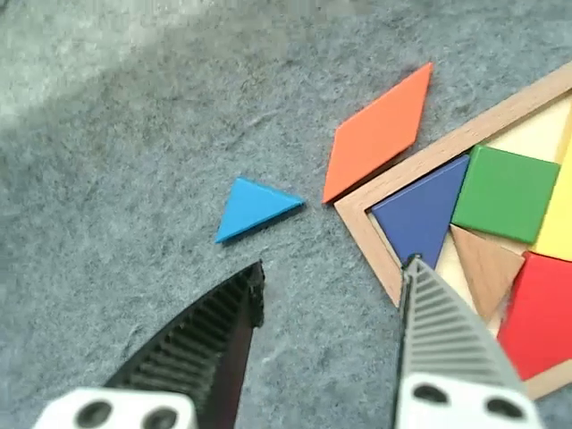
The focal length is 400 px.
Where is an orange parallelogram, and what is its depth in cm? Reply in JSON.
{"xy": [380, 130], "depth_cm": 17.9}
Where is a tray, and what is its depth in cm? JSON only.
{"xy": [359, 212], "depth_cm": 18.5}
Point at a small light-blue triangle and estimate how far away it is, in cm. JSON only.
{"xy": [252, 206], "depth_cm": 19.1}
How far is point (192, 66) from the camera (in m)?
0.20
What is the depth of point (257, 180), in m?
0.20
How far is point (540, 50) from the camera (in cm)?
17.6
